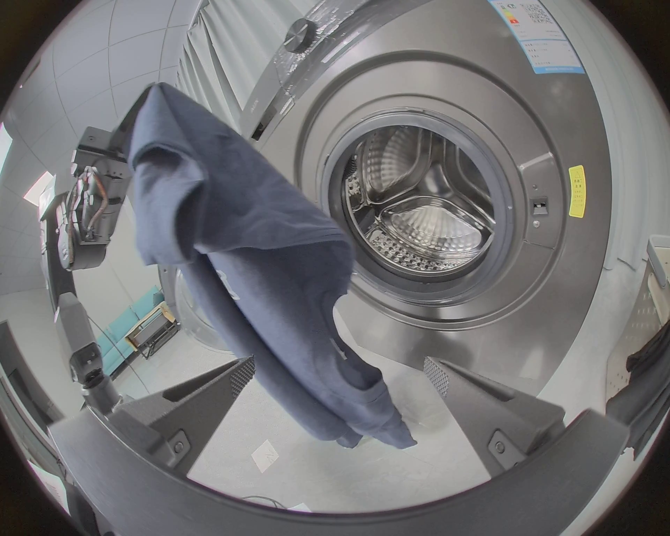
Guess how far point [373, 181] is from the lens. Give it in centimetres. 58.0
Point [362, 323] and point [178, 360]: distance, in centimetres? 176.0
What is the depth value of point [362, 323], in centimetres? 53.1
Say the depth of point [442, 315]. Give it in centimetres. 31.3
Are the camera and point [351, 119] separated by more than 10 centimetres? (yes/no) yes
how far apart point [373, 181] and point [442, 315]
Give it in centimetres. 47.8
